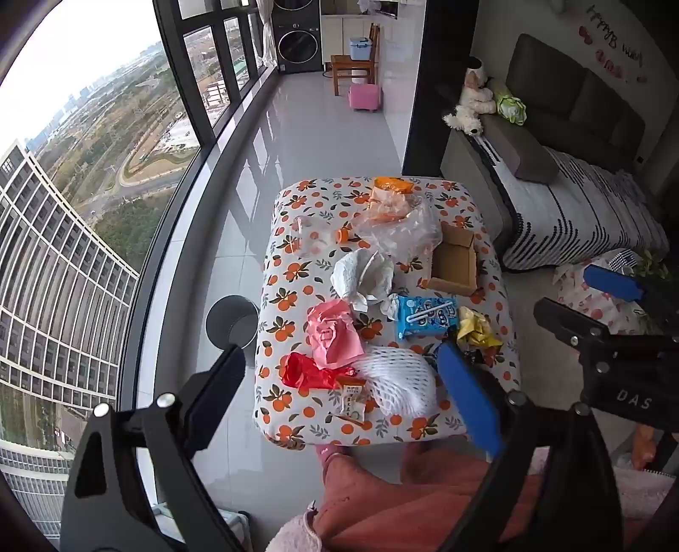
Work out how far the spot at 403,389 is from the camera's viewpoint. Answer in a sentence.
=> That's 38.5 centimeters.
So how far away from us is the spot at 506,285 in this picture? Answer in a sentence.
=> That's 121.8 centimeters.
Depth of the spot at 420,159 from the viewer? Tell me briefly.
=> 153.4 centimeters from the camera.
